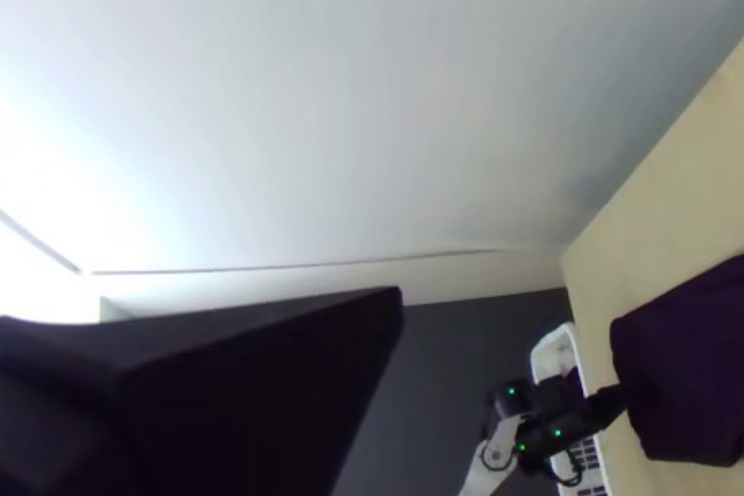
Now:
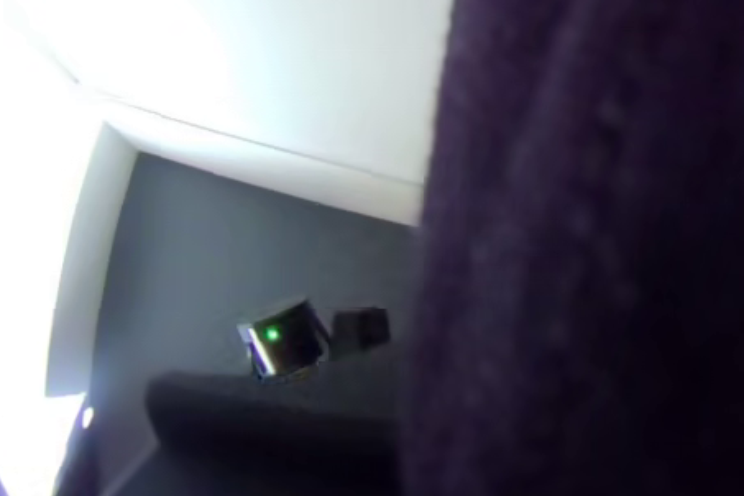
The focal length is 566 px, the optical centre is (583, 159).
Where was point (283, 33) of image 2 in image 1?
[248, 152]
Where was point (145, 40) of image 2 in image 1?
[126, 200]
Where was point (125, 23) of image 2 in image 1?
[105, 190]
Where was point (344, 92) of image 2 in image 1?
[312, 190]
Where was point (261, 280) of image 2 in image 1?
hidden
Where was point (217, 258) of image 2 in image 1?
hidden
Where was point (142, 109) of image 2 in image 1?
[139, 272]
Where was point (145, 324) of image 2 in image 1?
hidden
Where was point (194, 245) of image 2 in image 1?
hidden
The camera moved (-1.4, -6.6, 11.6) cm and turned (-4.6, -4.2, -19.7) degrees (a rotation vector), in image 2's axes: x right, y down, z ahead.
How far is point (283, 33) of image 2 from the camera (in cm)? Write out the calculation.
Same point in image 1: (248, 152)
Lens distortion: too large to triangulate
Depth by eye ≈ 65.8 cm
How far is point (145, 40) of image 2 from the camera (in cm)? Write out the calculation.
Same point in image 1: (126, 200)
Lens distortion: too large to triangulate
Depth by eye ≈ 71.5 cm
